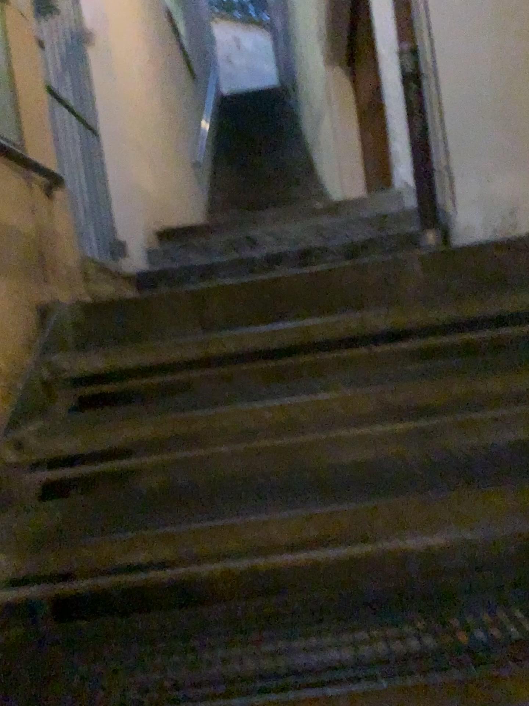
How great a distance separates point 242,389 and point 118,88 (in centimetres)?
283

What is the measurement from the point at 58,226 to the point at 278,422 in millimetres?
1227

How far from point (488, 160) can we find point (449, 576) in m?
1.93

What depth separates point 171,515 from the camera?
124 centimetres

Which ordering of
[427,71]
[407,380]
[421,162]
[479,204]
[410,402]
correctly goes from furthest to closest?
[421,162] → [427,71] → [479,204] → [407,380] → [410,402]

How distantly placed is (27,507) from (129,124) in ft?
10.4

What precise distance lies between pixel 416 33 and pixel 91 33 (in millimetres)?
1875

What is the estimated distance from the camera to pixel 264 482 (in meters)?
1.44

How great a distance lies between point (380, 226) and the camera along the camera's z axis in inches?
142

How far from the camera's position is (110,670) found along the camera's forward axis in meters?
1.04

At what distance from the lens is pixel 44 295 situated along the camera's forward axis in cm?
202

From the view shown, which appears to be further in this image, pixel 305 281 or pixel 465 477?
pixel 305 281

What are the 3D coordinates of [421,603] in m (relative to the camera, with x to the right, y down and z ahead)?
(0.31, 0.50, 1.15)

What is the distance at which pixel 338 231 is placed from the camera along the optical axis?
12.0 feet

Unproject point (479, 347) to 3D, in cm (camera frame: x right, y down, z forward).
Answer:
(62, 1, 168)

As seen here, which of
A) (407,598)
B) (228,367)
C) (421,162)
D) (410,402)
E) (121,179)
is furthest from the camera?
(121,179)

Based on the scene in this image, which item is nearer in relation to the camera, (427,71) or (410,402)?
(410,402)

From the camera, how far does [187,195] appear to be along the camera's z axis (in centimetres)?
477

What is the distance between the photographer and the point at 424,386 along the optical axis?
1499 mm

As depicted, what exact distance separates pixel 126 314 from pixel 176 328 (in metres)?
0.22

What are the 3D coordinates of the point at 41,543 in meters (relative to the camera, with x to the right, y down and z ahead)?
(-0.48, 0.42, 1.26)

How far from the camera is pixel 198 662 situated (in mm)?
1045

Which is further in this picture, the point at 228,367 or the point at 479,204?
the point at 479,204
